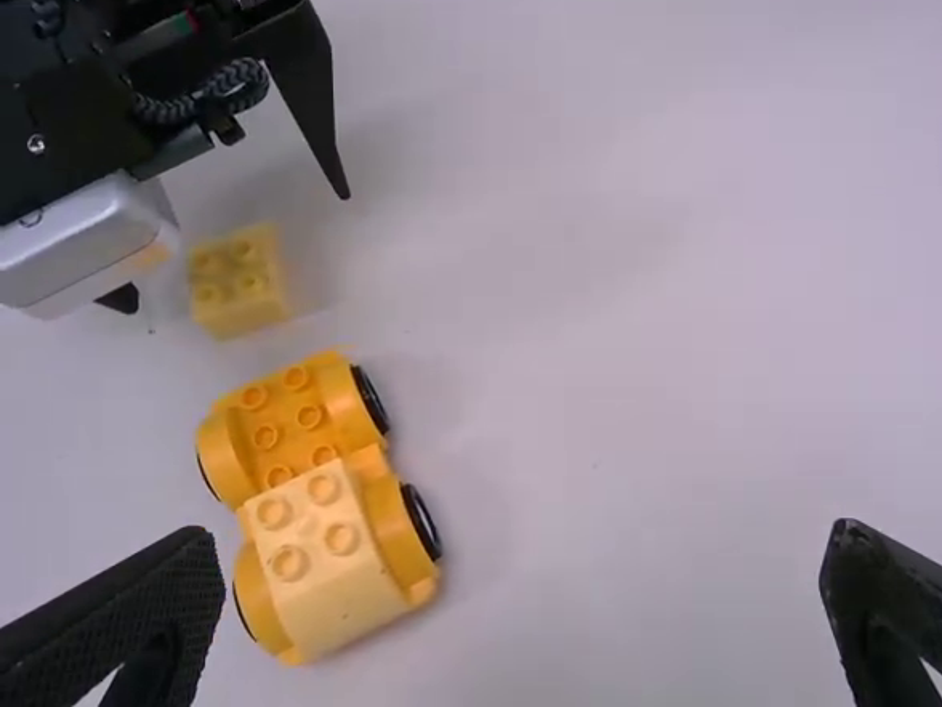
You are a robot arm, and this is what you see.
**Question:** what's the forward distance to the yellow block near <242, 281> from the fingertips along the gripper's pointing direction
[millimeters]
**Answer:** It's 158 millimeters.

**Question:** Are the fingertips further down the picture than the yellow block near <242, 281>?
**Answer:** Yes.

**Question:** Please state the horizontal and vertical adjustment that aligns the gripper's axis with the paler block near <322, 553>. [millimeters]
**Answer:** It's 56 millimeters to the left and 62 millimeters down.

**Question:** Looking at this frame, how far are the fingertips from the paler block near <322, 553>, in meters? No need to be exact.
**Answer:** My estimate: 0.10 meters.

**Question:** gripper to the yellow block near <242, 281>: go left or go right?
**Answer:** Should be left.

